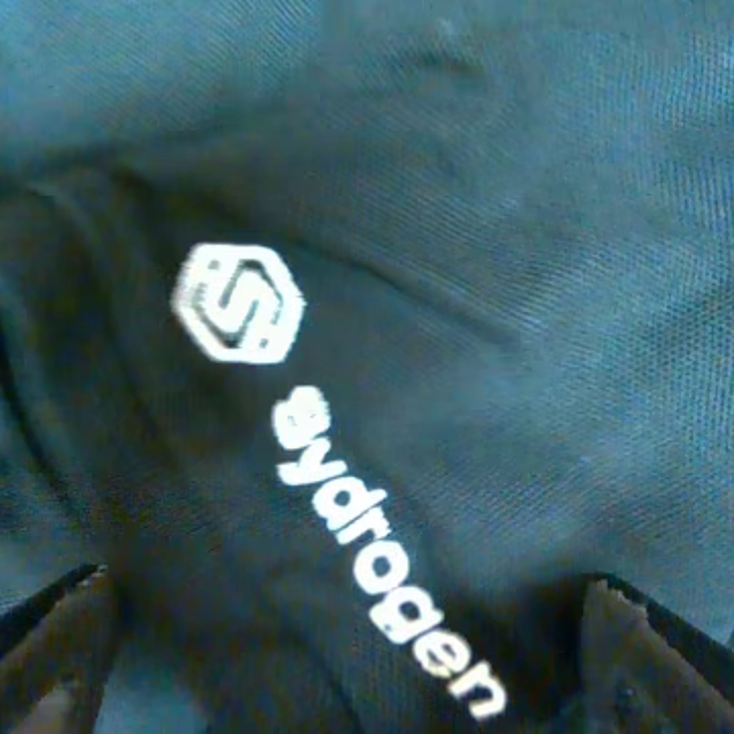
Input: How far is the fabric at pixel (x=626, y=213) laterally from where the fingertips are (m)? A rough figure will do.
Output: right by 0.04
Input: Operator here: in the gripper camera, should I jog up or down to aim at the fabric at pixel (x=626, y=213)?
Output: up
